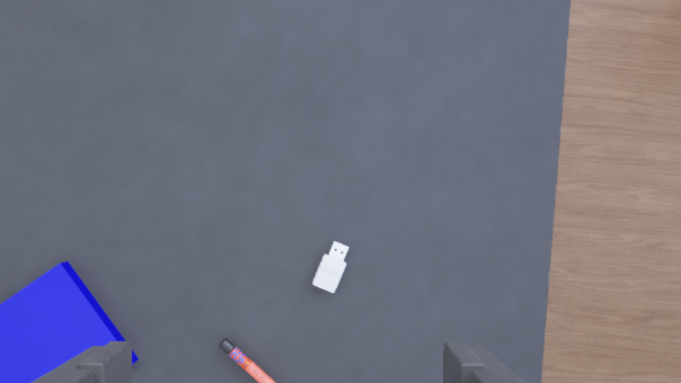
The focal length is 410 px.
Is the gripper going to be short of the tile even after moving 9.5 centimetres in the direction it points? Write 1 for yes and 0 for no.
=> 1
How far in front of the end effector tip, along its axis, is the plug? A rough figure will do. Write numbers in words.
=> Nineteen centimetres
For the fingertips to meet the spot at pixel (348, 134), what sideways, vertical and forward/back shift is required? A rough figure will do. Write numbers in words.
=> Right three centimetres, up ten centimetres, forward twenty centimetres
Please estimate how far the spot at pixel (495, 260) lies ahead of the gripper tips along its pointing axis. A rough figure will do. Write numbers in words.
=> Twenty centimetres
